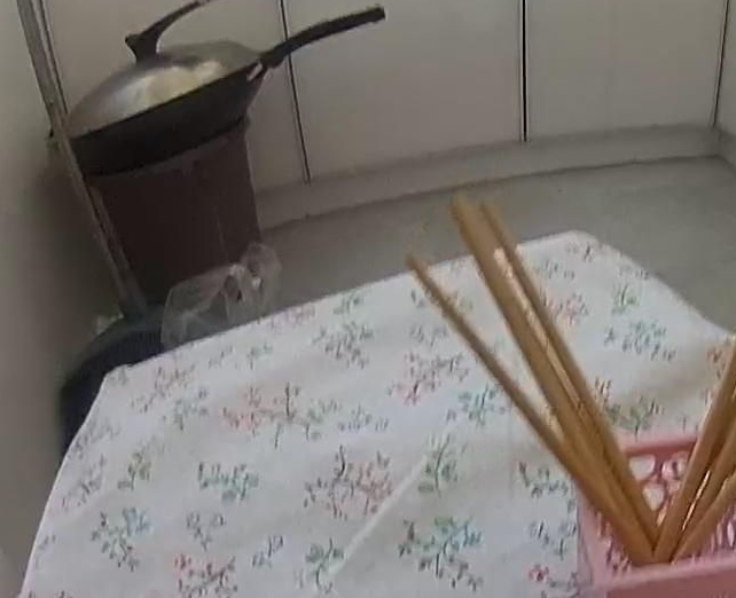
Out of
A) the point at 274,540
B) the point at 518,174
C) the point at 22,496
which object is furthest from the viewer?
the point at 518,174

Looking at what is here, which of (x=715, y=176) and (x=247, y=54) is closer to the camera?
(x=247, y=54)

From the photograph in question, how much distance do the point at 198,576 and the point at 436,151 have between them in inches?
40.88

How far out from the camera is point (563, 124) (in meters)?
1.304

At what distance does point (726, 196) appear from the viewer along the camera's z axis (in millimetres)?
1221

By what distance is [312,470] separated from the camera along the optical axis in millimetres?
439

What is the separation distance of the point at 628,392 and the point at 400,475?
16.1cm

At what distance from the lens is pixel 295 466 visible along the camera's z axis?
446 mm

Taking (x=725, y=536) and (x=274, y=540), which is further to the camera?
(x=274, y=540)

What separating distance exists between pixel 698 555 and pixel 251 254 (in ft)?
2.725

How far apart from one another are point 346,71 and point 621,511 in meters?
1.056

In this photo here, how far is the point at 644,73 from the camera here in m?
1.250

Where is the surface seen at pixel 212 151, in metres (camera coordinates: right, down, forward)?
(-0.225, -0.209, 0.968)

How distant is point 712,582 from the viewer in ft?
0.747

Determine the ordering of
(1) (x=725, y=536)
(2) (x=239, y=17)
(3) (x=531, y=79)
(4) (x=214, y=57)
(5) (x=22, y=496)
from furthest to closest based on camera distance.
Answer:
(3) (x=531, y=79) > (2) (x=239, y=17) > (4) (x=214, y=57) > (5) (x=22, y=496) > (1) (x=725, y=536)

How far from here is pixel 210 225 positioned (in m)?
1.019

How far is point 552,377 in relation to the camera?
0.276 m

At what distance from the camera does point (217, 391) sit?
521mm

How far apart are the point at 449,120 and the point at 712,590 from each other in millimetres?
1135

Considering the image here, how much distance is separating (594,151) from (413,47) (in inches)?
16.96

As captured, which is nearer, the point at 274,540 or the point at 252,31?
the point at 274,540

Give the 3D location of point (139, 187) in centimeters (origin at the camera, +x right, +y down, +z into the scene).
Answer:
(-32.7, -16.6, 95.7)

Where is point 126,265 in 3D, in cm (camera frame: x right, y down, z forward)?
(-37.6, -6.6, 105.3)
